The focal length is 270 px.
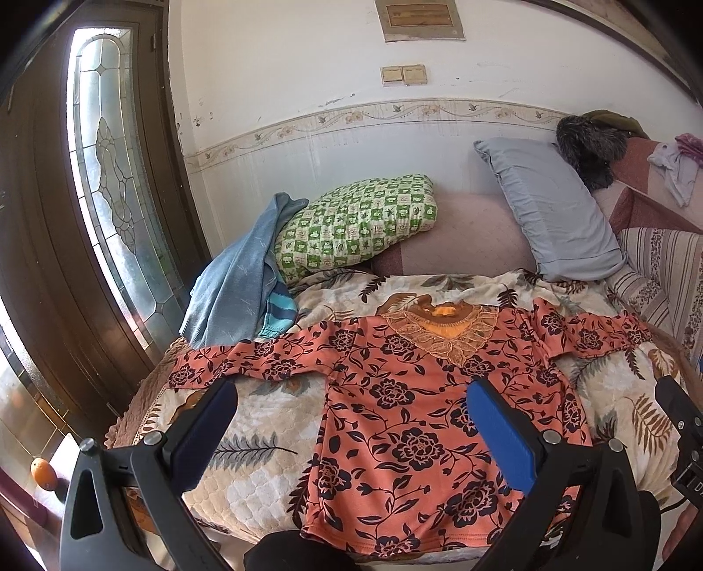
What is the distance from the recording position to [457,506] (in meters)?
0.254

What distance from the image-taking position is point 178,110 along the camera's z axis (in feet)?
2.818

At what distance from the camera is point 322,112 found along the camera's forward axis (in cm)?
89.0

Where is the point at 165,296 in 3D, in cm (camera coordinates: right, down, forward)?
(-80.5, -2.5, 97.8)

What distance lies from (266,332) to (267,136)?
0.868 metres

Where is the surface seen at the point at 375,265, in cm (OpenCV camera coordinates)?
(8.3, -11.8, 87.1)

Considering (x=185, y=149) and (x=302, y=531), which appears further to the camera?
(x=185, y=149)

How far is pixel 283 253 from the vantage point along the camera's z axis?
0.756 metres

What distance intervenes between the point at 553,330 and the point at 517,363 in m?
0.112

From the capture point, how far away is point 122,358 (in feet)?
2.373

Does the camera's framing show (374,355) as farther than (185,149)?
No

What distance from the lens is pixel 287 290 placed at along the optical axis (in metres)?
0.748

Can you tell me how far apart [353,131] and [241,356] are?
905mm

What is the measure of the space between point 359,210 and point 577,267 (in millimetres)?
673

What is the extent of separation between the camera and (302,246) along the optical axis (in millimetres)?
762

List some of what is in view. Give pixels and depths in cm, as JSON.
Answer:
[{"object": "leaf-print quilt", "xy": [264, 417], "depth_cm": 43.1}, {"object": "grey pillow", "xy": [549, 211], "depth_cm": 61.2}, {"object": "green checked pillow", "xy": [356, 229], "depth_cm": 75.0}, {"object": "blue cloth", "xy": [237, 281], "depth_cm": 70.5}]

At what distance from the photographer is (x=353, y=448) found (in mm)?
367

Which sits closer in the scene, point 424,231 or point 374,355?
point 374,355
